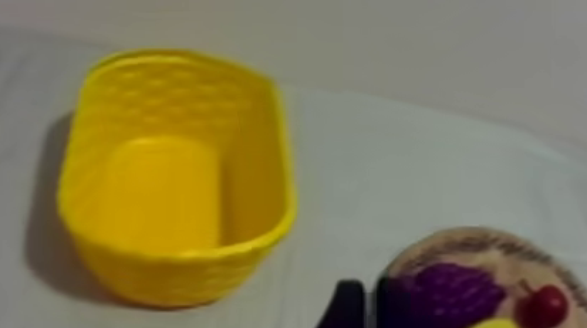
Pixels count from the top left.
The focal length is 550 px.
Please estimate how far the spot at (553, 127) lies from the spot at (542, 256). (in meters) -> 0.276 m.
Of the spot at (556, 22) and the spot at (530, 149), is the latter farther from the camera? Write 1 for yes and 0 for no. -> 1
Is the spot at (553, 127) more in the foreground than the spot at (542, 256)? Write 1 for yes and 0 for no. -> 0
Find the depth of the spot at (270, 61). (in meters) -> 0.718 m.
I want the one farther from the camera, the spot at (138, 183) or the spot at (408, 118). -> The spot at (408, 118).
Say how far the spot at (556, 22) is from the spot at (530, 149). (in meters) -> 0.214 m.
